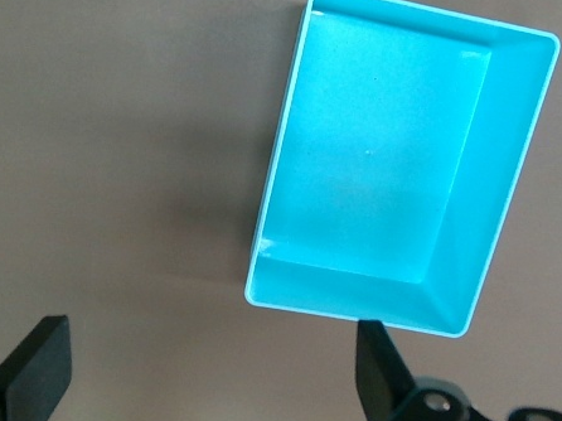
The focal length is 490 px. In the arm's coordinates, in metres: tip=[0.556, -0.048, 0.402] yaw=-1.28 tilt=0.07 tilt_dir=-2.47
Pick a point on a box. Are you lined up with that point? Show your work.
Box: at (387, 165)
Spot straight below the gripper: (227, 141)
Error right in the image ~ 0.186 m
Error up in the image ~ -0.031 m
Image right, in the arm's axes = (cos(yaw), sin(yaw)) = (cos(-1.28), sin(-1.28)) = (0.287, -0.958)
Image up, in the arm's axes = (-sin(yaw), cos(yaw)) = (0.958, 0.287)
Move = error right * image right + error up * image up = 0.186 * (0.287, -0.958) + (-0.031) * (0.958, 0.287) = (0.024, -0.187) m
Target = tip + move = (0.556, -0.048) + (0.024, -0.187) = (0.580, -0.235) m
Distance to move = sqrt(0.024**2 + (-0.187)**2) = 0.189 m
Lined up (within 0.02 m)? 0.189 >= 0.02, so no
